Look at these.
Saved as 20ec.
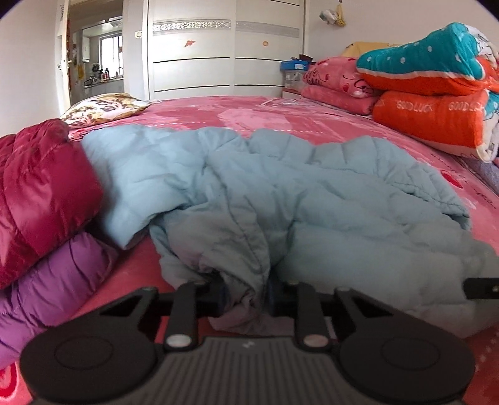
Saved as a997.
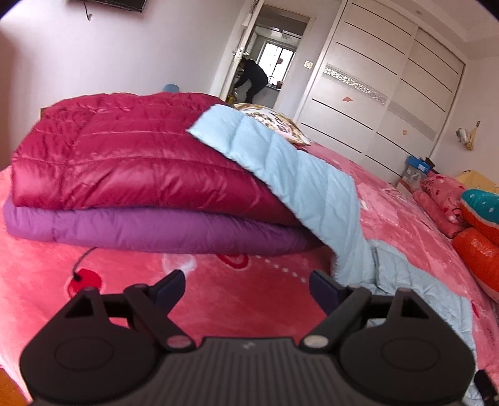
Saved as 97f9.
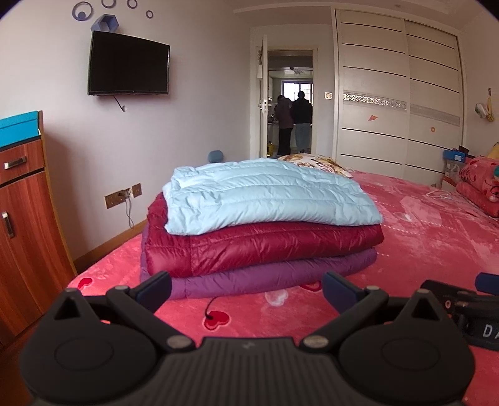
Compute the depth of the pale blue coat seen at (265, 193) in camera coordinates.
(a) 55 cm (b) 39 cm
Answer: (b) 39 cm
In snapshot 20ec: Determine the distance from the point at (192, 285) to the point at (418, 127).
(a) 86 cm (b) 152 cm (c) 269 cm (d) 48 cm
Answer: (a) 86 cm
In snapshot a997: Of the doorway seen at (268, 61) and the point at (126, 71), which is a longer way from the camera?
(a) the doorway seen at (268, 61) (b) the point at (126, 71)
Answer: (a) the doorway seen at (268, 61)
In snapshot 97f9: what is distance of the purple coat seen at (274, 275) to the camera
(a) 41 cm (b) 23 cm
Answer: (a) 41 cm
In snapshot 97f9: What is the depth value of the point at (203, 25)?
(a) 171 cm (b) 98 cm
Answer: (a) 171 cm
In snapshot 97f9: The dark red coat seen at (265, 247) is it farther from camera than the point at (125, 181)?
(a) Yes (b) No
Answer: (b) No
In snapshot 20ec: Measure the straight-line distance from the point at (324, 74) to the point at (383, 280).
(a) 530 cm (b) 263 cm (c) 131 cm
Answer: (c) 131 cm
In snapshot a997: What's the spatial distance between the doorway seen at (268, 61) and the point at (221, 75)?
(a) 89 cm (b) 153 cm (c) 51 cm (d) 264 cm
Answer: (a) 89 cm
